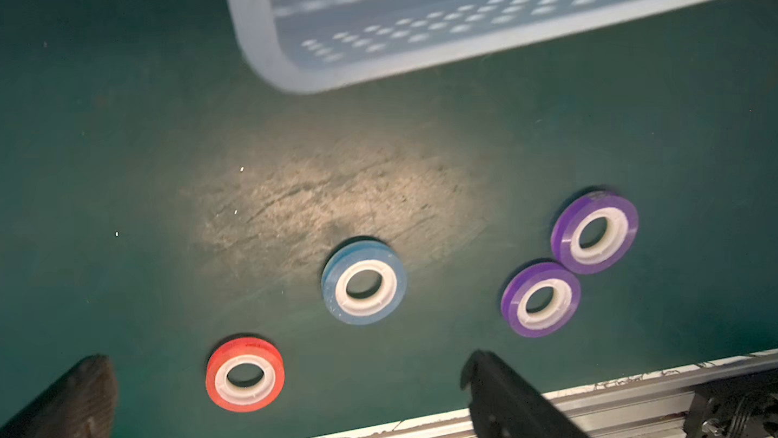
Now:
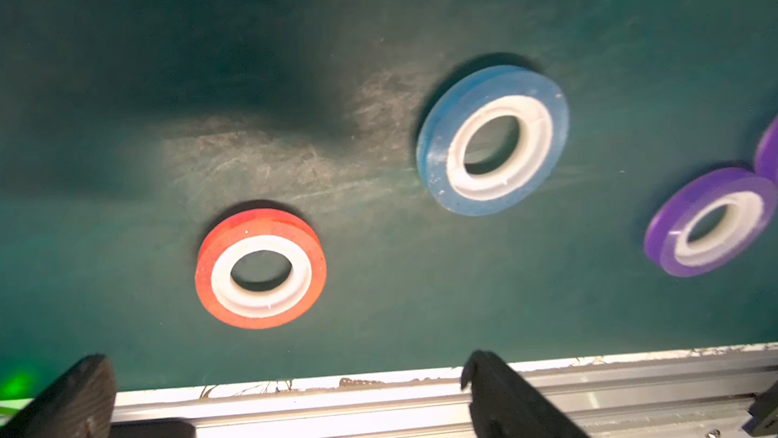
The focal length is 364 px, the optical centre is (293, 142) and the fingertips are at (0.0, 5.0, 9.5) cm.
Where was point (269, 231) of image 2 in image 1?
[244, 352]
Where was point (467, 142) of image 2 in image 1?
[346, 286]
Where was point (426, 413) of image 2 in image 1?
out of view
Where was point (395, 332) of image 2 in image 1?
[345, 402]
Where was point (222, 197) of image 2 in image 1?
[214, 335]
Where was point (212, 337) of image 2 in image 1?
[223, 420]
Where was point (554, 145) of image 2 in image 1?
[399, 279]
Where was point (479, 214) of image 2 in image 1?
[369, 322]
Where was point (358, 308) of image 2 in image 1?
[314, 389]
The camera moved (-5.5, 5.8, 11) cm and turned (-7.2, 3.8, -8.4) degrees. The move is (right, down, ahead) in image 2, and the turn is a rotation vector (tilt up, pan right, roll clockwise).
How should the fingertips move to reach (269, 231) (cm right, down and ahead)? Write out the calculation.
In image 1: (244, 352)
Lens distortion: small
Without the rotation = (244, 352) rotated by (7.2, -3.8, 8.4) degrees = (197, 287)
Shift in x = 197 − 269 = -72 px
Pixels from centre = 197 − 293 = -96 px
Depth = (focal length × move right − pixels from centre × move ahead) ÷ shift = (364 × (-5.5) − (-96) × 11) ÷ (-72) = (-2002 − (-1056)) ÷ (-72) = -946 ÷ (-72) = 13.1 cm
Right of the camera ≈ -0.9 cm
Down from the camera ≈ 3.0 cm
From the fingertips = (right, down, depth) − fingertips = (-0.9, 3.0, 13.1) − (0.0, 5.0, 9.5) = (-0.9, -2.0, 3.6) cm
Between the fingers? no
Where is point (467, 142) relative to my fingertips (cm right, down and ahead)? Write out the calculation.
In image 1: (346, 286)
Lens distortion: small
Without the rotation = (346, 286) rotated by (7.2, -3.8, 8.4) degrees = (303, 239)
Shift in x = 303 − 467 = -164 px
Pixels from centre = 303 − 293 = 10 px
Depth = (focal length × move right − pixels from centre × move ahead) ÷ shift = (364 × (-5.5) − 10 × 11) ÷ (-164) = (-2002 − 110) ÷ (-164) = -2112 ÷ (-164) = 12.9 cm
Right of the camera = (x − centre x) × depth ÷ focal length = (467 − 293) × 12.9 ÷ 364 = 6.2 cm
Down from the camera = (y − centre y) × depth ÷ focal length = (142 − 142) × 12.9 ÷ 364 = 0.0 cm
From the fingertips = (right, down, depth) − fingertips = (6.2, 0.0, 12.9) − (0.0, 5.0, 9.5) = (6.2, -5.0, 3.4) cm
Between the fingers? no
